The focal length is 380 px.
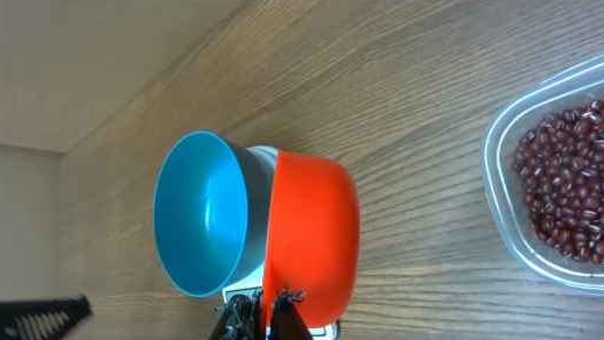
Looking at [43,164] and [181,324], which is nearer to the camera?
[181,324]

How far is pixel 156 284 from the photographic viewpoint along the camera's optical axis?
60.2 cm

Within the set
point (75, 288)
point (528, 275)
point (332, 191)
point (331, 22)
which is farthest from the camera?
point (75, 288)

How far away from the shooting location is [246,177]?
1.101 ft

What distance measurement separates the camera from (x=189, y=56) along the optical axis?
602mm

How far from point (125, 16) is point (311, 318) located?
542 millimetres

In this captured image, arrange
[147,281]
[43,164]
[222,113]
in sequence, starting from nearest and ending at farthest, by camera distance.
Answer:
[222,113] < [147,281] < [43,164]

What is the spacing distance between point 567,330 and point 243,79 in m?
0.42

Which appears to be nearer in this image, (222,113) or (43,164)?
(222,113)

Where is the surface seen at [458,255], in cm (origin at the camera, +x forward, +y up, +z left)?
(31.2, -6.9, -12.5)

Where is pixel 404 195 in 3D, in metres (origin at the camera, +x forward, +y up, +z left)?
(0.346, -0.022, -0.090)

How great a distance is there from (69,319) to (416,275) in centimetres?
30.6

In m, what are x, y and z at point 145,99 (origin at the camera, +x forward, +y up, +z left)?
(0.687, 0.132, 0.293)

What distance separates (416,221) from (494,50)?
0.15 metres

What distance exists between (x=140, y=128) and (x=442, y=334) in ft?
1.98

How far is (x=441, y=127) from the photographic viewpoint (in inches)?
13.04

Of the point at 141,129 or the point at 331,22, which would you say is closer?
the point at 331,22

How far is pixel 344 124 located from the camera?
39.5 centimetres

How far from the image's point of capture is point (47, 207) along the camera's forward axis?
942 mm

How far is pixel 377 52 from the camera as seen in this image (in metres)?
0.38

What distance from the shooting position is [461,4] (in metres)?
0.33

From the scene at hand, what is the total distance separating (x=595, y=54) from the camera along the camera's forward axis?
27.0 centimetres

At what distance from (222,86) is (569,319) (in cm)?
45.5
